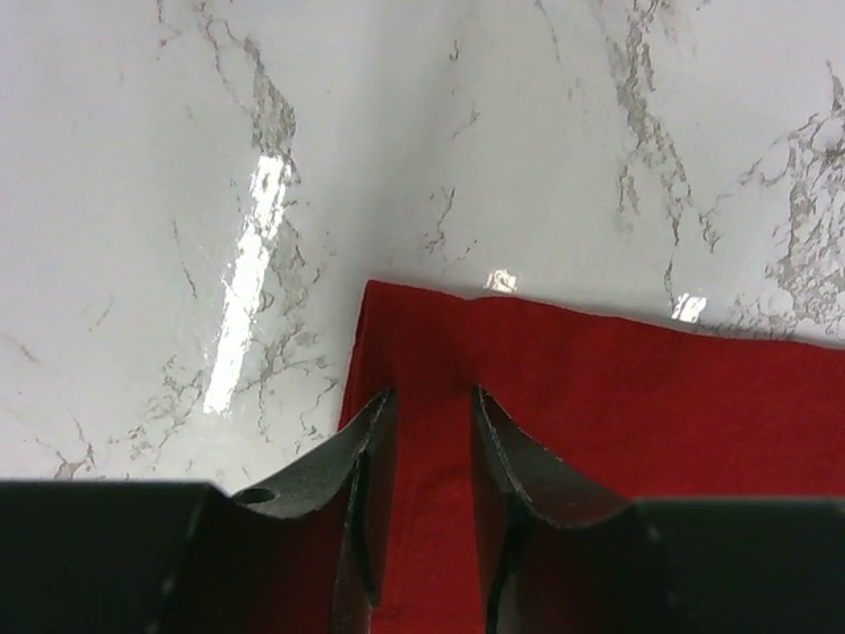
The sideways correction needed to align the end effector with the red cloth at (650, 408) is 3 inches to the right.
